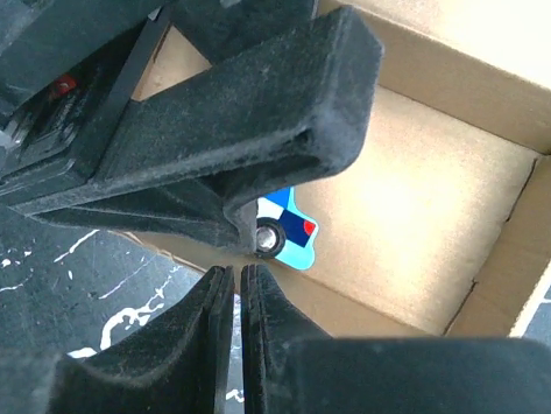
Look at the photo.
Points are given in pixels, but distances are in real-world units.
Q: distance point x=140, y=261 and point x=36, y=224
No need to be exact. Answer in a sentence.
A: In the real scene, point x=140, y=261 and point x=36, y=224 are separated by 57 mm, point to point.
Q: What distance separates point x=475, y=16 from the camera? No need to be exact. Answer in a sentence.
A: The distance between the lens and point x=475, y=16 is 147 mm.
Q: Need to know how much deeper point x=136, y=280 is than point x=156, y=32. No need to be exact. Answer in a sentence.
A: Point x=136, y=280 is farther from the camera than point x=156, y=32 by 119 mm.
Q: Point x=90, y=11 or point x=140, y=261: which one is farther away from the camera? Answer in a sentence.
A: Of the pair point x=90, y=11 and point x=140, y=261, the one farther out is point x=140, y=261.
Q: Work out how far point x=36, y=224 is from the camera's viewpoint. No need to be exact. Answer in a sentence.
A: The camera depth at point x=36, y=224 is 224 mm.
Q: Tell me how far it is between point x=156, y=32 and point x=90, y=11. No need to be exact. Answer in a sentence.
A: Between point x=156, y=32 and point x=90, y=11, the distance is 29 mm.
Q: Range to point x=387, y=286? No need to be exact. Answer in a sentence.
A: The range from the camera to point x=387, y=286 is 201 mm.
